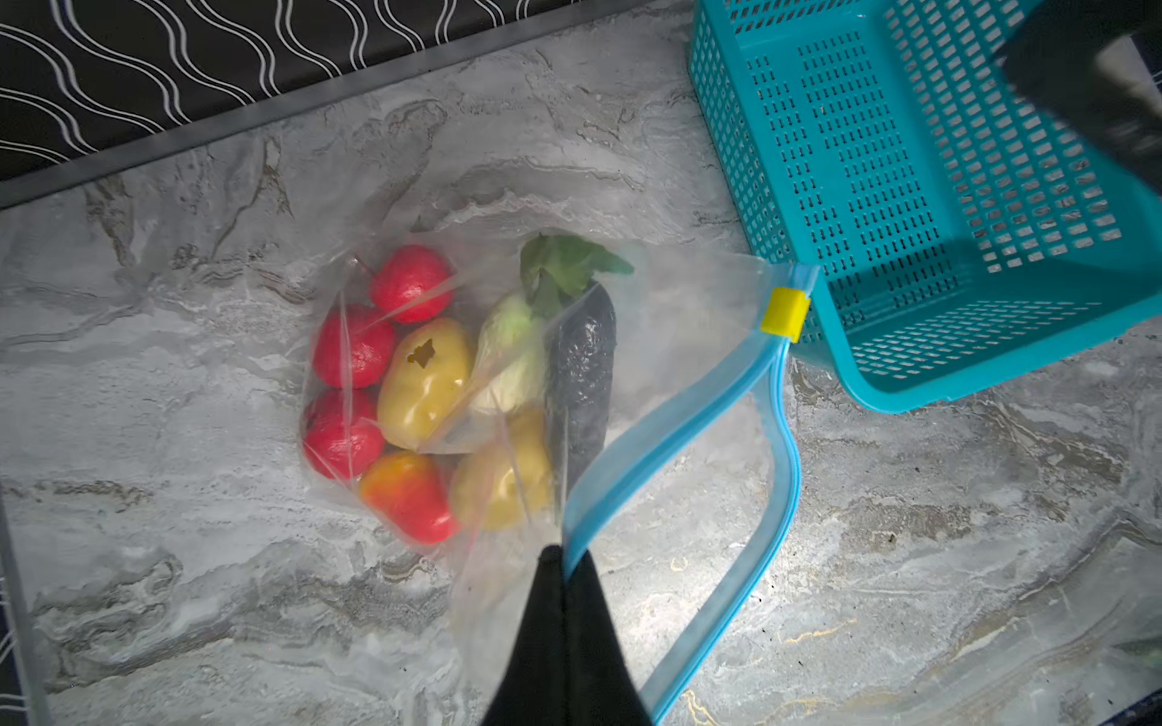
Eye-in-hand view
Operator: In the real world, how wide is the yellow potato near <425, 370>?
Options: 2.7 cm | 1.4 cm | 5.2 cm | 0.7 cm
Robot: 5.2 cm
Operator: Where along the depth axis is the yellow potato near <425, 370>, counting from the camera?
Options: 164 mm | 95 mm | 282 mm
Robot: 282 mm
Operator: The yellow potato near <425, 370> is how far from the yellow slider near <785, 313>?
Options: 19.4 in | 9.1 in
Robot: 9.1 in
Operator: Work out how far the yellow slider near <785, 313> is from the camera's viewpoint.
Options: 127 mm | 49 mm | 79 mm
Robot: 127 mm
